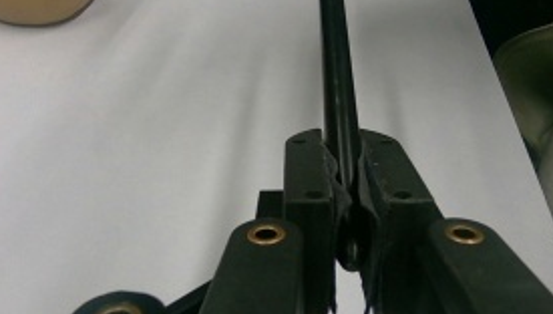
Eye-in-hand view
What's the camera depth reading for the point at [47, 168]?
a: 0.209 meters
b: 0.391 meters
a
What's the camera depth reading for the point at [507, 262]?
a: 0.120 meters
b: 0.066 meters
c: 0.218 meters
b
What's the camera depth reading for the point at [206, 129]?
a: 0.235 meters
b: 0.112 meters
c: 0.490 meters
d: 1.025 meters
a
What's the camera depth reading for the point at [318, 288]?
a: 0.044 meters
b: 0.157 meters
c: 0.083 meters
c
What's the camera depth reading for the point at [165, 214]?
a: 0.420 meters
b: 0.192 meters
c: 0.088 meters
b
What's the camera depth reading for the point at [5, 23]?
a: 0.300 meters
b: 0.149 meters
a
